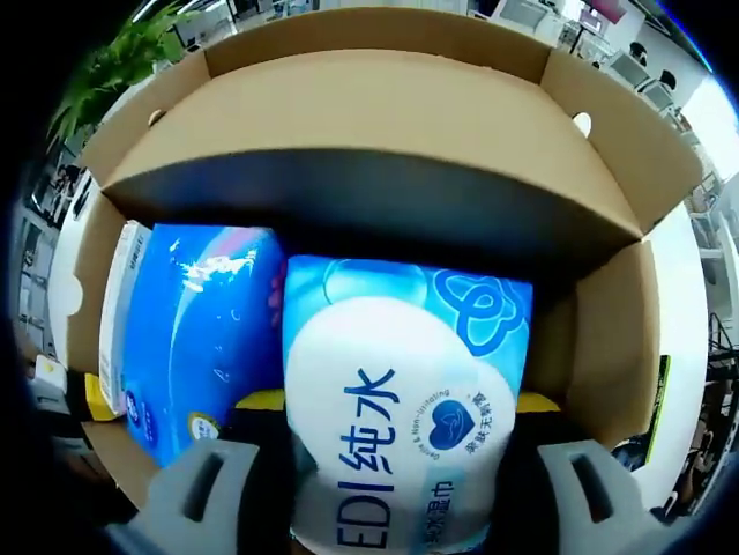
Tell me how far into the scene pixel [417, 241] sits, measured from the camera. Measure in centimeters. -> 8.5 centimeters
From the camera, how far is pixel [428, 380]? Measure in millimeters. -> 69 millimeters
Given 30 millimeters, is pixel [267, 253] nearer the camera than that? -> no
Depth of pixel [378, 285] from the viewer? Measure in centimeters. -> 7.6 centimeters
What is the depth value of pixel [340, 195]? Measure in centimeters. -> 6.8 centimeters
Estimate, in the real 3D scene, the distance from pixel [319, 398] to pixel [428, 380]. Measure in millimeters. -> 34 millimeters
